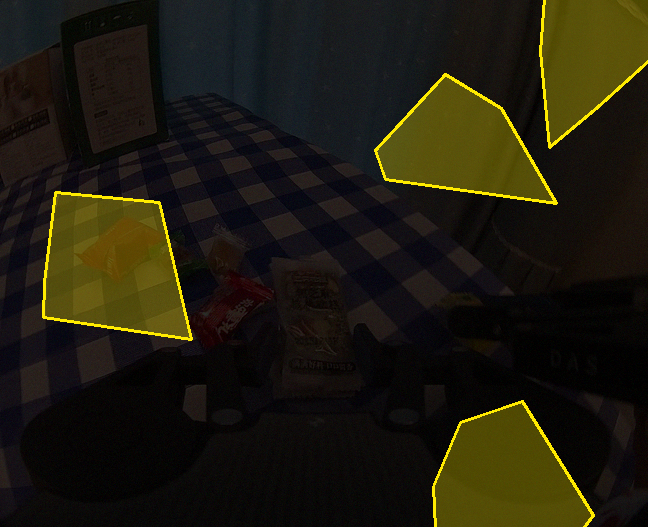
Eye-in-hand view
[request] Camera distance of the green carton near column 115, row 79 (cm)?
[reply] approx. 25.8 centimetres
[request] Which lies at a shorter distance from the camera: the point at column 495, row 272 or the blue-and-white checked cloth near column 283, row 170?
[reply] the blue-and-white checked cloth near column 283, row 170
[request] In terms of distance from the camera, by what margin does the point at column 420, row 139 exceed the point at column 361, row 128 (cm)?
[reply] approx. 16.7 centimetres
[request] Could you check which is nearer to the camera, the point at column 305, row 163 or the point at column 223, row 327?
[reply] the point at column 223, row 327
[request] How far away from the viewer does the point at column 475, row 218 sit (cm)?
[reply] approx. 109.5 centimetres
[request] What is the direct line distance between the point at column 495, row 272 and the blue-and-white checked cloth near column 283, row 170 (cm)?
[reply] approx. 101.8 centimetres
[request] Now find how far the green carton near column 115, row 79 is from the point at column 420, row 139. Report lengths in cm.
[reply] approx. 94.2 centimetres
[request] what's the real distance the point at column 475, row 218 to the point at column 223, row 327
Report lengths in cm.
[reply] approx. 117.5 centimetres
